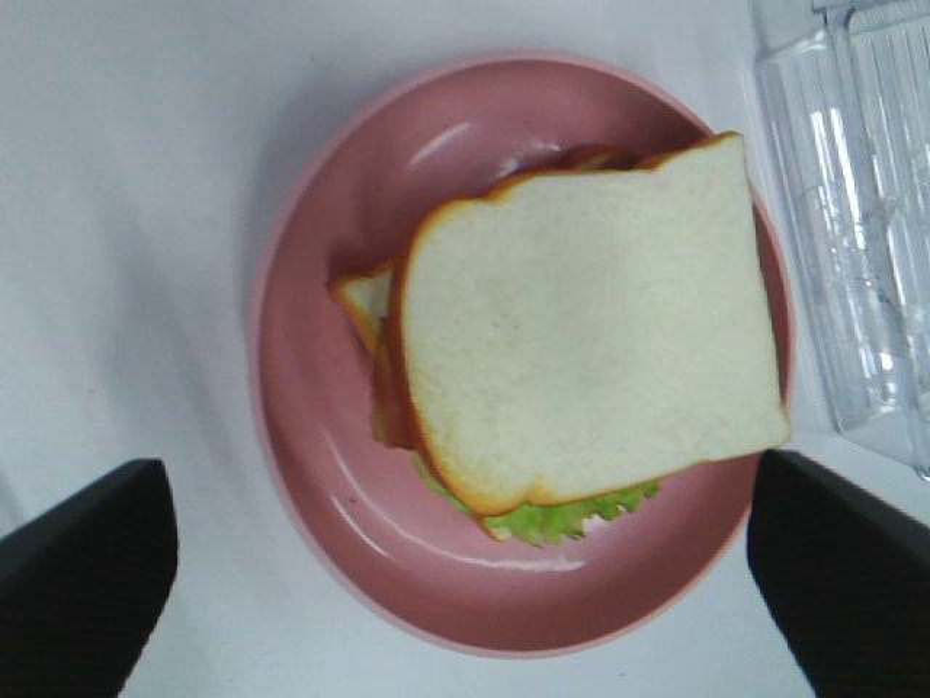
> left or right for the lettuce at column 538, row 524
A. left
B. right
B
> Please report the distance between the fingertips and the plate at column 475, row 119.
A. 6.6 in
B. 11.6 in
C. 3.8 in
A
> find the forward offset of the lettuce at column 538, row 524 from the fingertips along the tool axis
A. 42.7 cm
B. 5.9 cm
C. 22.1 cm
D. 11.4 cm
D
